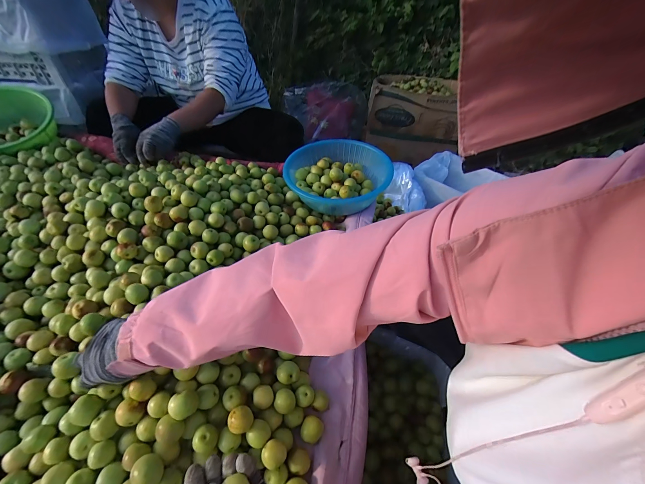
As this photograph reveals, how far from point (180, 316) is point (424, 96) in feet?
5.10

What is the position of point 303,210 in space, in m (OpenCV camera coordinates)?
(-0.048, -0.081, 0.718)

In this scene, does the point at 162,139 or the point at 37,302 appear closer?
the point at 37,302

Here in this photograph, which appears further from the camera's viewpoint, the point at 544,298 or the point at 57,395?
the point at 57,395

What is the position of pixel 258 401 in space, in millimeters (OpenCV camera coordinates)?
(-94, 234, 411)

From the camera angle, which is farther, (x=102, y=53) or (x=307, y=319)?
(x=102, y=53)

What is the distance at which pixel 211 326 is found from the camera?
286 mm

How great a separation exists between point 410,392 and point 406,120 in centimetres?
136.2

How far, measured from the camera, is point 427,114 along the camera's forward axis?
1.46 m

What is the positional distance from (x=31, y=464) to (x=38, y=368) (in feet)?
0.42

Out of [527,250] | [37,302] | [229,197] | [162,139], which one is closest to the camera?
[527,250]

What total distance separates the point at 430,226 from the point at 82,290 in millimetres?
621

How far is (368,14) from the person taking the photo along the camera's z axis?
6.175 feet

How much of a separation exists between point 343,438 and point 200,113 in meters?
0.98

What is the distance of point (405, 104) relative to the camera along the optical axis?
1.46m

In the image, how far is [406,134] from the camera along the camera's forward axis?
1.58m

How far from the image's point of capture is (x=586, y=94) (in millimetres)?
94

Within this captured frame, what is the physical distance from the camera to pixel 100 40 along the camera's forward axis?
1.03 m

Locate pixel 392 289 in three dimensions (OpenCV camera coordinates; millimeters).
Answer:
(58, 39, 232)

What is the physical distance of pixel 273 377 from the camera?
458 millimetres

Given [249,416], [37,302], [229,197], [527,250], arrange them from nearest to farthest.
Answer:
[527,250] → [249,416] → [37,302] → [229,197]

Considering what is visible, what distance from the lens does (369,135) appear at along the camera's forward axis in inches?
65.68

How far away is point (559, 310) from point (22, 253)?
32.07 inches
